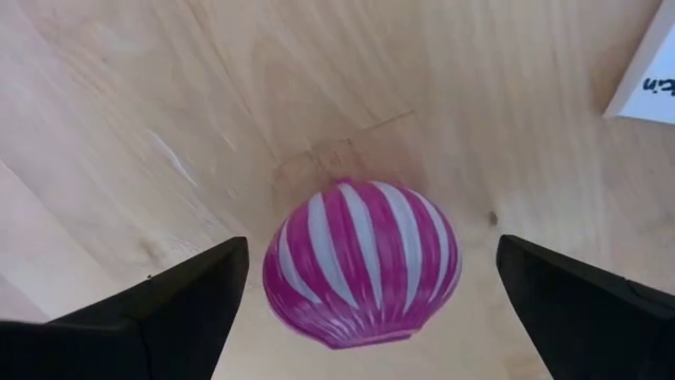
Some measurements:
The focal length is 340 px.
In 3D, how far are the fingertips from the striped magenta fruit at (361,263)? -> 2.9 cm
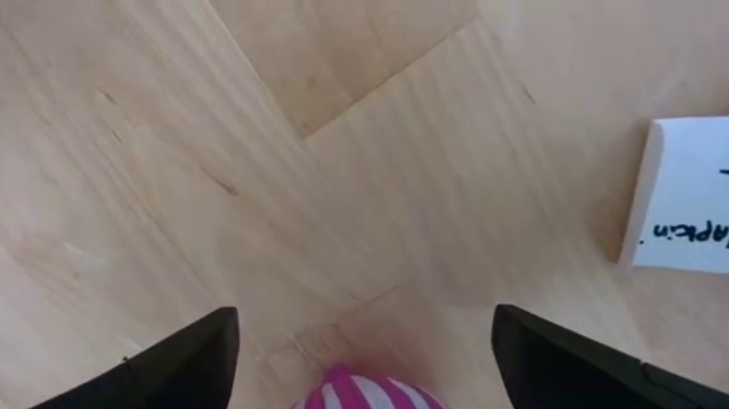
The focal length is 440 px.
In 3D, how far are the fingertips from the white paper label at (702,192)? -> 8.3 cm
